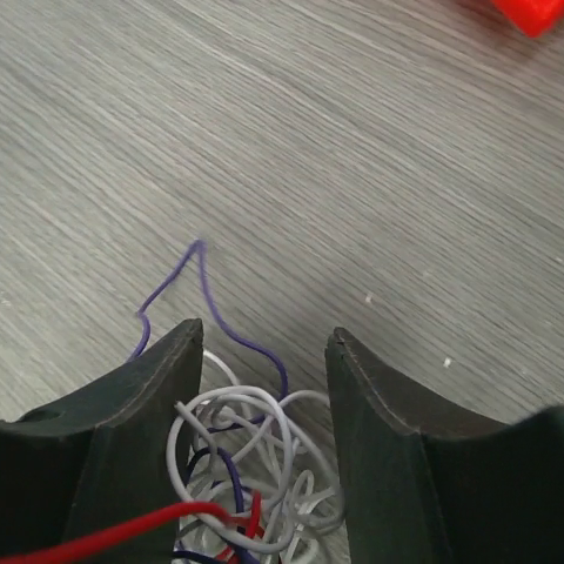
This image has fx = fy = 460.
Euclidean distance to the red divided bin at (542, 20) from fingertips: 137 mm
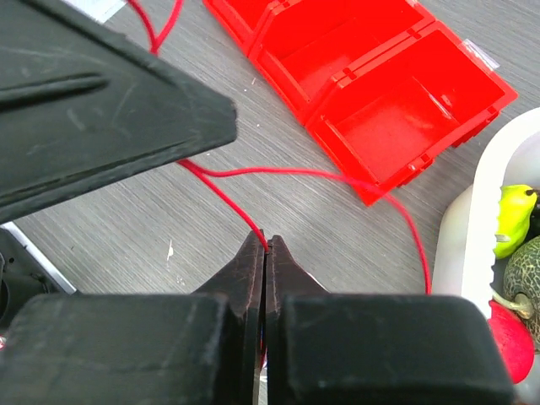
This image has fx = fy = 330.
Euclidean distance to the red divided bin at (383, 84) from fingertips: 320 mm
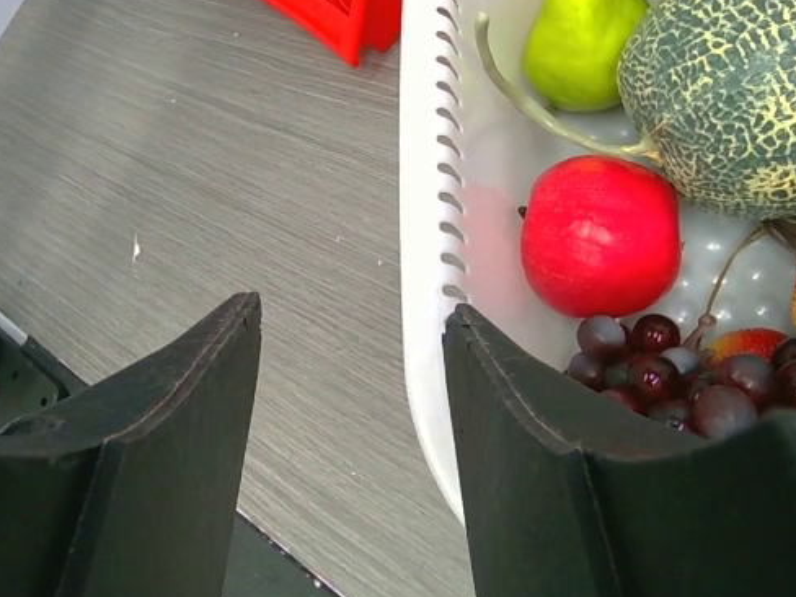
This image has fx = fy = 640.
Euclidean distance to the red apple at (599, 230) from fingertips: 161 mm
